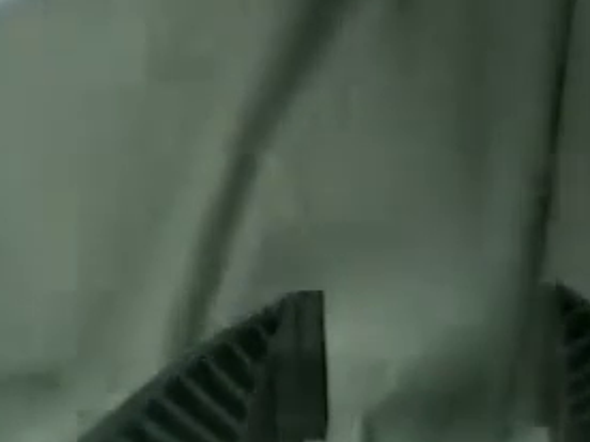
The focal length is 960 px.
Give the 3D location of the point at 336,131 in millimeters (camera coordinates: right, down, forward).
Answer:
(9, -20, 211)

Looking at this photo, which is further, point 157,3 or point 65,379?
point 65,379

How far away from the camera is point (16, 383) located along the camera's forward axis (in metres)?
0.241

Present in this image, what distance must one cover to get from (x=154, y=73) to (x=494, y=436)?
0.115 m

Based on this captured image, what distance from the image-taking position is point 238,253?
223 millimetres

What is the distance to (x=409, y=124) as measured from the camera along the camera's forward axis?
0.686 feet

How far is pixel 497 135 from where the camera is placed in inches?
8.15

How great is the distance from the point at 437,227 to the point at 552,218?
0.026 m

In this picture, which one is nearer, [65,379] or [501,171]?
[501,171]

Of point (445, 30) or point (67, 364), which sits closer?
point (445, 30)

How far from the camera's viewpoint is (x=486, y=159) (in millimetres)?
209

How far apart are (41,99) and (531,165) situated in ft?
0.359

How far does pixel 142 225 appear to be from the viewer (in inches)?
8.84

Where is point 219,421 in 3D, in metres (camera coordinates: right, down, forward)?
(-0.008, 0.022, 0.107)

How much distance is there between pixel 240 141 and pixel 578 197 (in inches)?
2.95

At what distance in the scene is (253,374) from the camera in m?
0.115

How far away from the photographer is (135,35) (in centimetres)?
21.2

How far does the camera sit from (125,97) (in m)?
0.216

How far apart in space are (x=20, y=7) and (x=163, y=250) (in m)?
0.062

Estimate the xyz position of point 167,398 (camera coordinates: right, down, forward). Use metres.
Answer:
(-0.014, 0.019, 0.110)
